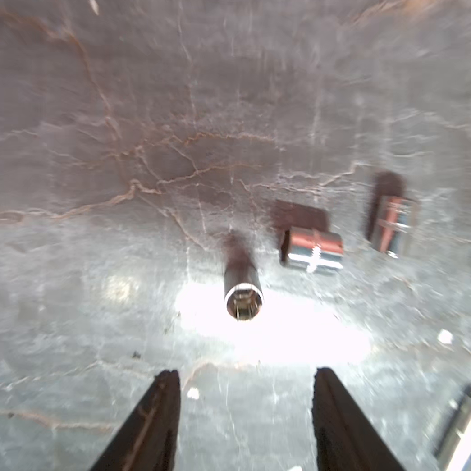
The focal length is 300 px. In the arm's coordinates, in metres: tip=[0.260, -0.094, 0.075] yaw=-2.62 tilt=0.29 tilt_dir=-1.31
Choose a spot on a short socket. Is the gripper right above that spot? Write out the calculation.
Short socket: at (244, 298)
Going straight down, the gripper lands at: (239, 315)
Offset right in the picture ≈ 0.003 m
Offset up in the picture ≈ 0.007 m
Picture right, in the arm's axes = (cos(yaw), sin(yaw)) = (cos(-2.62), sin(-2.62)) = (-0.867, -0.498)
Picture up, in the arm's axes = (-sin(yaw), cos(yaw)) = (0.498, -0.867)
Move = offset right · picture right + offset up · picture up = 0.003 · (-0.867, -0.498) + 0.007 · (0.498, -0.867) = (0.001, -0.008) m
New position = tip + move = (0.260, -0.094) + (0.001, -0.008) = (0.261, -0.102) m
Length of the move = √(0.001² + (-0.008)²) = 0.008 m
Lined up (within 0.02 m)? 0.008 < 0.02, so yes
